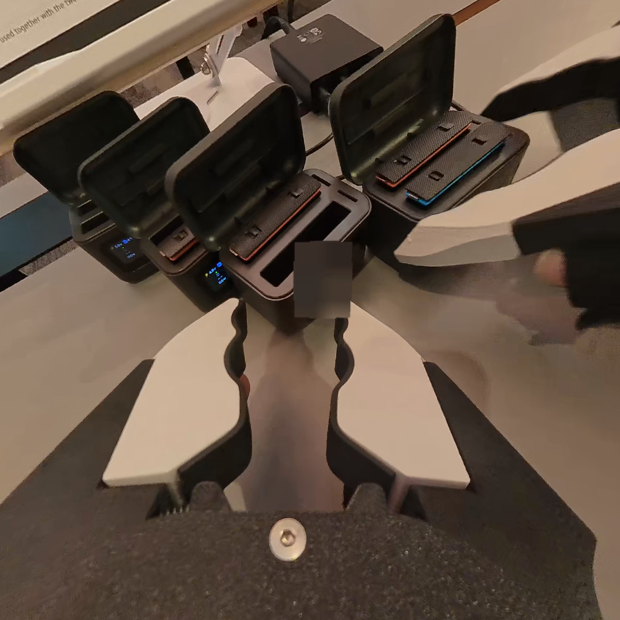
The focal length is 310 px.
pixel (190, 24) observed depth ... 181 millimetres.
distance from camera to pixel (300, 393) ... 168 millimetres.
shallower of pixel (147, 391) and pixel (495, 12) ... Pixel (147, 391).
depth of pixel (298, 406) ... 165 millimetres.
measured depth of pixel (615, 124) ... 152 millimetres.
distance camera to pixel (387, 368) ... 91 millimetres.
